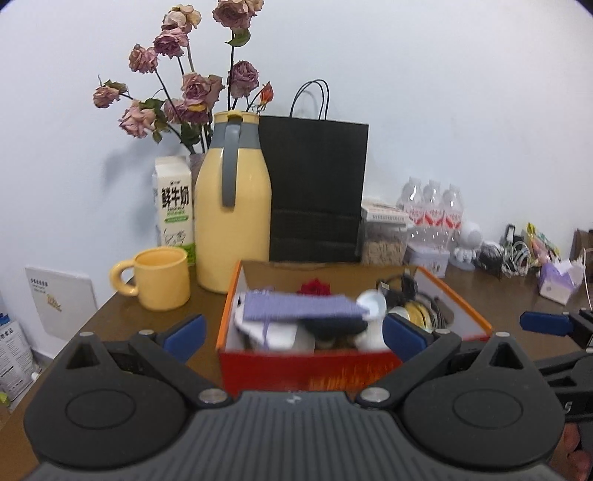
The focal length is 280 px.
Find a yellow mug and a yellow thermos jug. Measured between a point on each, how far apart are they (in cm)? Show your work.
Yellow mug: pixel (161, 278), depth ≈ 38.7 cm
Yellow thermos jug: pixel (234, 222), depth ≈ 43.8 cm
Gap in the image plane ≈ 13.6 cm
Depth gap = 43.8 − 38.7 = 5.1 cm
Distance = √(gap in the image plane² + depth gap²) = √(13.6² + 5.1²) = 14.5 cm
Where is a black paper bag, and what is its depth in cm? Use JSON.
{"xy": [315, 192], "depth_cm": 57.6}
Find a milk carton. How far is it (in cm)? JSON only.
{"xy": [174, 204], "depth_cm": 51.6}
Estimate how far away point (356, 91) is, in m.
0.603
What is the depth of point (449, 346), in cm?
8.0
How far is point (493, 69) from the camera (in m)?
0.553
